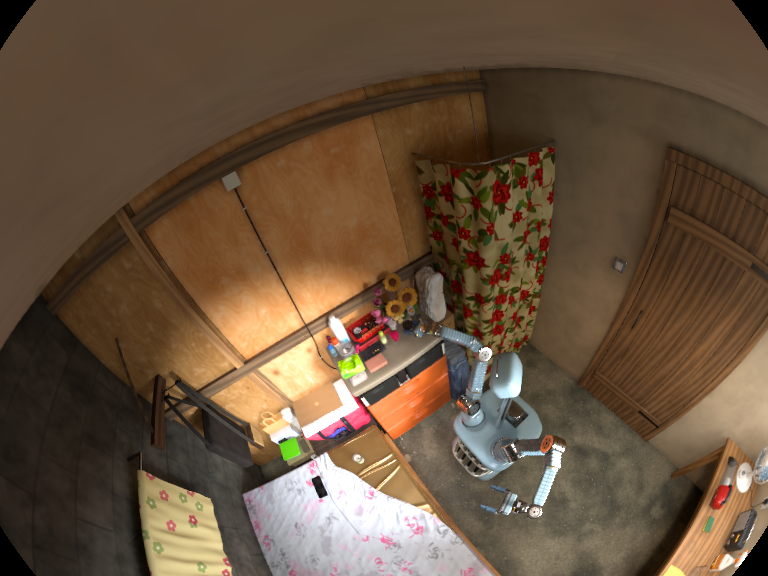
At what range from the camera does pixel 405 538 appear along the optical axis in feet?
3.67

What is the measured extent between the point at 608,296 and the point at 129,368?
3012mm

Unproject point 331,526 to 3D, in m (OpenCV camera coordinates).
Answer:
(-0.336, 1.525, 1.247)

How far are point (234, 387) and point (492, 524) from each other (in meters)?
2.08

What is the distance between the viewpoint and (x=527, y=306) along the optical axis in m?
1.91

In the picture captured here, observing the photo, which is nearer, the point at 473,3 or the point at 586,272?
the point at 473,3

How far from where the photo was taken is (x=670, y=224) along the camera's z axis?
0.77 m

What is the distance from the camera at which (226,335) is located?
134.0cm

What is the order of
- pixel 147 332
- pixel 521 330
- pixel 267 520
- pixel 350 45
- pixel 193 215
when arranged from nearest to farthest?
pixel 350 45 → pixel 193 215 → pixel 147 332 → pixel 267 520 → pixel 521 330

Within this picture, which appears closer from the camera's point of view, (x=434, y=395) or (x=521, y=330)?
(x=434, y=395)

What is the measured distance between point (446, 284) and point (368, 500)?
1583 millimetres

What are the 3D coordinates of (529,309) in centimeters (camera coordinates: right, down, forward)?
(121.3, 17.9, 204.4)

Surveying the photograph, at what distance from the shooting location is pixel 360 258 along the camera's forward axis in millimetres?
1573

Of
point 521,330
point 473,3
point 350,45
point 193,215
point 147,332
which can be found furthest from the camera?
point 521,330

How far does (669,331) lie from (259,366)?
252.7cm

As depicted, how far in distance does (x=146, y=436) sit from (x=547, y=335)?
10.192 feet

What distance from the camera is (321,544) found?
115.2 centimetres

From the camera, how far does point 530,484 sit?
4.834ft

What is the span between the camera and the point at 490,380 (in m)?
1.03

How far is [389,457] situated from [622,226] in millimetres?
2011

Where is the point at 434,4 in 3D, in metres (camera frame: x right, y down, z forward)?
(0.028, -0.160, 0.091)

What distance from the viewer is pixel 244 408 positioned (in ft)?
5.41

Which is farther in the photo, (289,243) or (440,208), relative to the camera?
(440,208)
